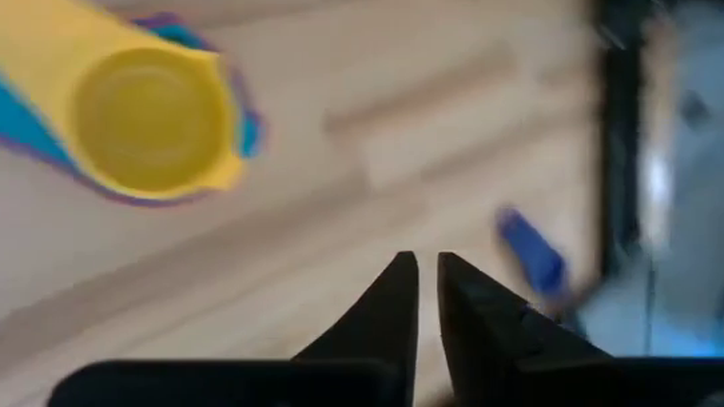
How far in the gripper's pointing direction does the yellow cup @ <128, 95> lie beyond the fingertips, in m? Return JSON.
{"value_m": 0.094}
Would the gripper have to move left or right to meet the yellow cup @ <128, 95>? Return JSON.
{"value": "left"}
